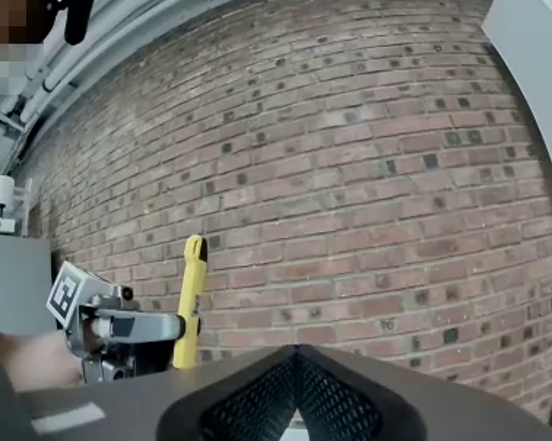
Is the spot at pixel (492, 123) further away from the camera than the knife?
yes

